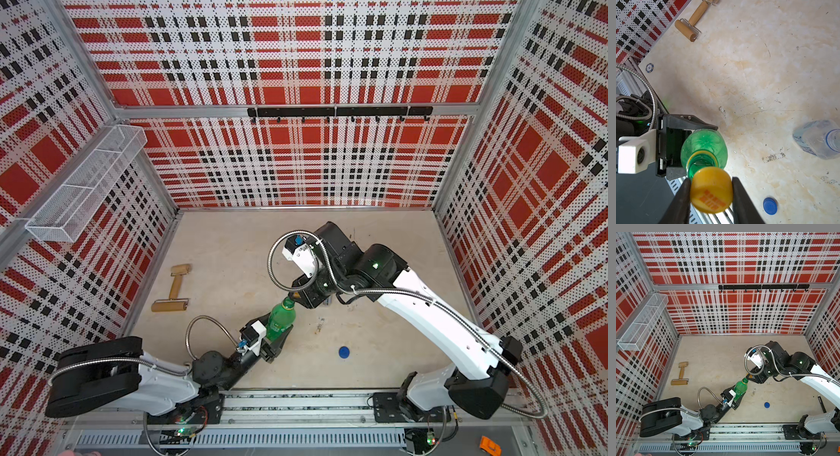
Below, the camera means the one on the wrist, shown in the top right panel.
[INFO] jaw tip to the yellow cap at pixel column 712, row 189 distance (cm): 1.5
